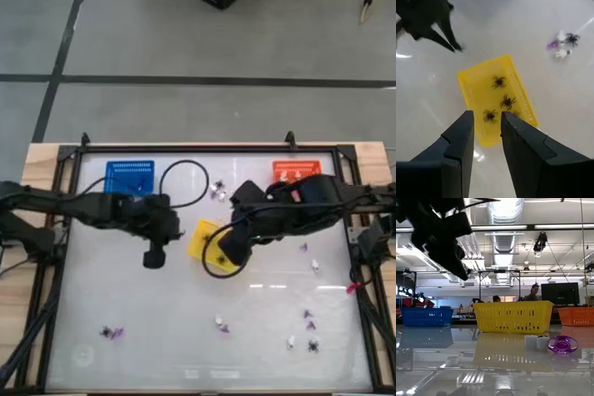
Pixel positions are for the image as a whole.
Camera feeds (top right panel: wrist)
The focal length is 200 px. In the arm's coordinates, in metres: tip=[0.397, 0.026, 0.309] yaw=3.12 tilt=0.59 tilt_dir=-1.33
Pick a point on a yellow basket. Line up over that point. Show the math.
Yellow basket: pixel (496, 99)
Where the gripper would land: (503, 128)
Offset right in the picture: about -0.012 m
Offset up in the picture: about 0.060 m
Picture right, in the arm's axes = (cos(yaw), sin(yaw)) = (cos(3.12), sin(3.12)) = (-1.000, 0.022)
Picture up, in the arm's axes = (-sin(yaw), cos(yaw)) = (-0.022, -1.000)
Move = offset right * picture right + offset up * picture up = -0.012 * (-1.000, 0.022) + 0.060 * (-0.022, -1.000) = (0.011, -0.060) m
Target = tip + move = (0.397, 0.026) + (0.011, -0.060) = (0.408, -0.034) m
Length of the move = sqrt(0.011^2 + (-0.060)^2) = 0.061 m
Lined up already (within 0.02 m)? 0.061 >= 0.02, so no
